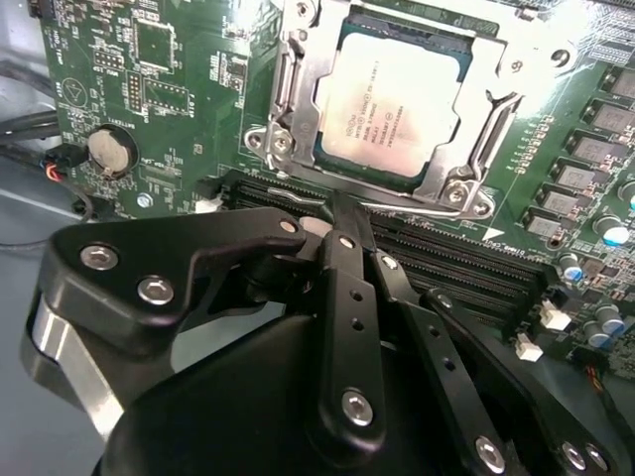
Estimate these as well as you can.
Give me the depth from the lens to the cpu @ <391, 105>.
13.5 cm
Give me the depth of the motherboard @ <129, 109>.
17.0 cm
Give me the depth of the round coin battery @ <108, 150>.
17.6 cm
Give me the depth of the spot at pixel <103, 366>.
6.6 cm
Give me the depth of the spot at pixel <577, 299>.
14.6 cm
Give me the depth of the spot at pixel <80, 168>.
19.4 cm
